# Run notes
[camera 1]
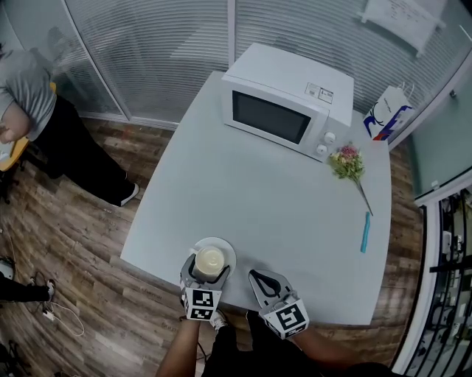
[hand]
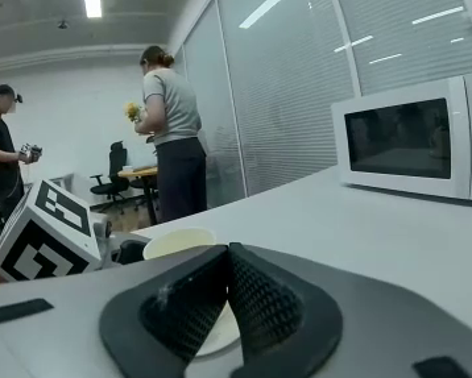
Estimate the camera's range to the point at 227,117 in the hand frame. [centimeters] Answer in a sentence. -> Relative to the camera, the point at 227,117 in the hand frame sits at a depth of 168.5 cm.
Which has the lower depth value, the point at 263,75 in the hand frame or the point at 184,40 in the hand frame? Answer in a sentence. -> Depth-wise, of the point at 263,75 in the hand frame and the point at 184,40 in the hand frame, the nearer is the point at 263,75 in the hand frame.
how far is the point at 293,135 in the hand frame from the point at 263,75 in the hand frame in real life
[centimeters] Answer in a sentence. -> From the point at 263,75 in the hand frame to the point at 293,135 in the hand frame it is 45.8 cm.
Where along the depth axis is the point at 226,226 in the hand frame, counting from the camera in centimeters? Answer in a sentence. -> In camera coordinates, the point at 226,226 in the hand frame has a depth of 45.4 cm.
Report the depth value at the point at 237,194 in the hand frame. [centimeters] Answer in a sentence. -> The camera depth at the point at 237,194 in the hand frame is 190.2 cm.
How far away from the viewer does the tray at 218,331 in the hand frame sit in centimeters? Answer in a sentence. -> The range from the camera to the tray at 218,331 in the hand frame is 20.2 cm.
